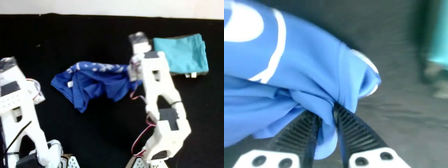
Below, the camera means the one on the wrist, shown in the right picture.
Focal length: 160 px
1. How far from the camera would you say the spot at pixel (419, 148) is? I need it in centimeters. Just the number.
17.9
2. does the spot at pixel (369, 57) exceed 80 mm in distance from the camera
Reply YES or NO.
YES
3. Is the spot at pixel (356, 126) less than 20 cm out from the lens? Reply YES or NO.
YES
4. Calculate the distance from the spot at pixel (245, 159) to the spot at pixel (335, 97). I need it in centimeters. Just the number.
7.2
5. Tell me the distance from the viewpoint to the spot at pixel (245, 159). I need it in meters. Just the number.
0.073
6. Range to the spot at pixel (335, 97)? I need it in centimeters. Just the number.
12.7
